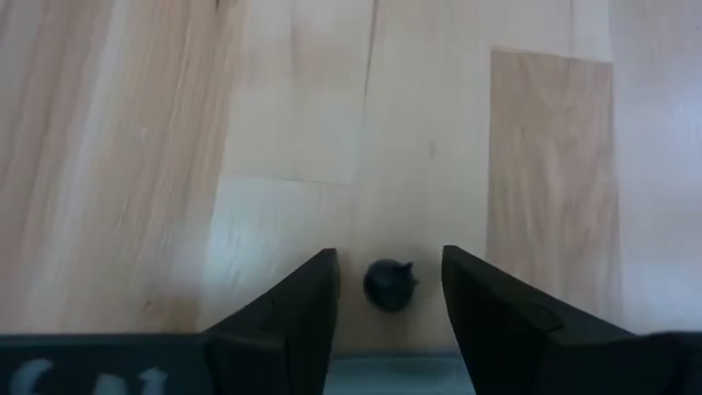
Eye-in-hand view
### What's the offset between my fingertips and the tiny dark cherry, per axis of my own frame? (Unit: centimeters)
right: 0.0, down: 0.3 and back: 0.7

